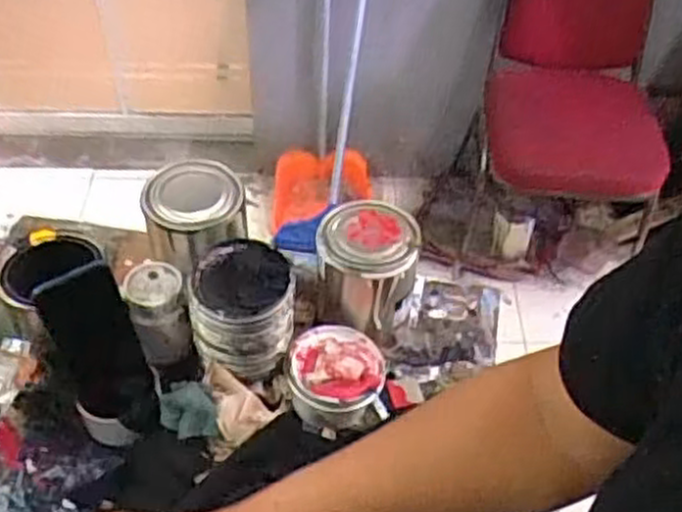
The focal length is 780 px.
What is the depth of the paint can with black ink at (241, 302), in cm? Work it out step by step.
Endpoints: (247, 238), (247, 383)
True span ≈ 15.0 cm
Span in pixels = 383 - 238 = 145 px
Distance = focal length × true span / span in pixels = 780 × 15.0 / 145 = 80.7 cm
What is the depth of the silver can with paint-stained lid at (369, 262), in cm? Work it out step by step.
Endpoints: (376, 199), (377, 341)
True span ≈ 15.7 cm
Span in pixels = √((377 - 376)² + (341 - 199)²) = 142 px
Distance = focal length × true span / span in pixels = 780 × 15.7 / 142 = 86.2 cm
